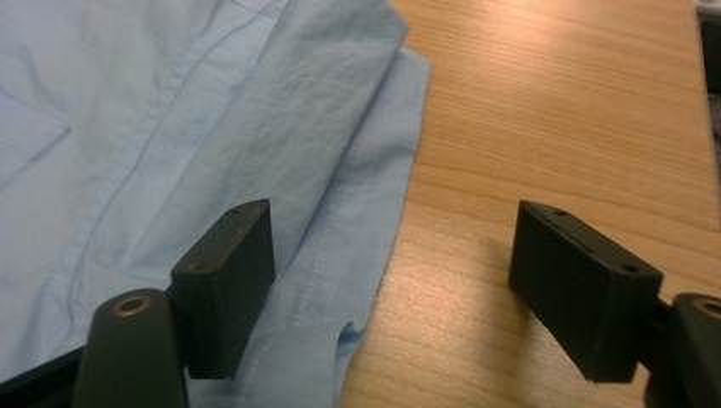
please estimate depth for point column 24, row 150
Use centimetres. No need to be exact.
Along the camera's viewing axis, point column 24, row 150 is 13 cm out.
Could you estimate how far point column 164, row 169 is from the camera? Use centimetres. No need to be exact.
Looking through the camera, point column 164, row 169 is about 12 cm away.
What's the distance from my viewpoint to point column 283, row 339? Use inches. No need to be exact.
The distance between the lens and point column 283, row 339 is 3 in.
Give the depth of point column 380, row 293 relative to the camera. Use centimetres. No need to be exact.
Relative to the camera, point column 380, row 293 sits at a depth of 10 cm.
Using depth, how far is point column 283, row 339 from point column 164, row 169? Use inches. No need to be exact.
Between point column 283, row 339 and point column 164, row 169, the distance is 3 in.
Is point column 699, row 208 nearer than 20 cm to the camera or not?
yes
